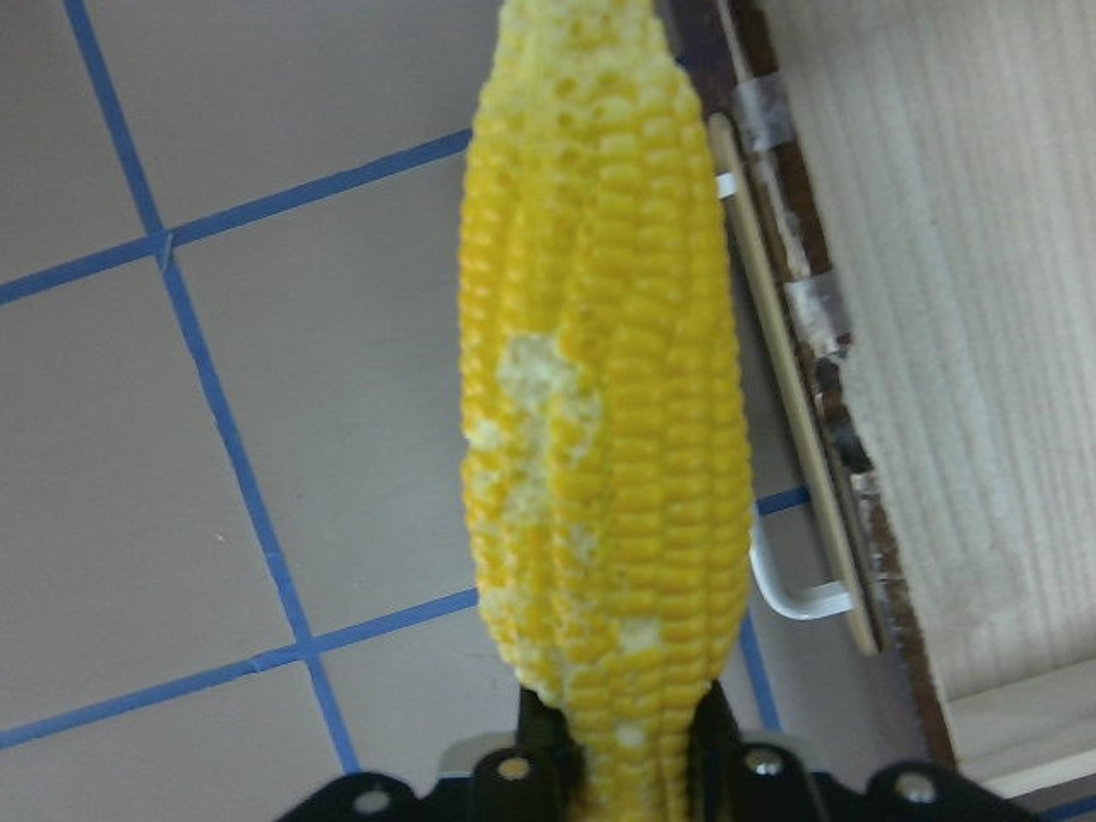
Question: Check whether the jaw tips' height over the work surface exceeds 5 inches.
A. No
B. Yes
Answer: B.

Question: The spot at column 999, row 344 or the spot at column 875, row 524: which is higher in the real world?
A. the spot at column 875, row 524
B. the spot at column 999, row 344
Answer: A.

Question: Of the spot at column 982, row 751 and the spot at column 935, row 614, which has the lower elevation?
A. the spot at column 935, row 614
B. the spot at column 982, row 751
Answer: A.

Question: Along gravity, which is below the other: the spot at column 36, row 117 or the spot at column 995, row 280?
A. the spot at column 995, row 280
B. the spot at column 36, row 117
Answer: B.

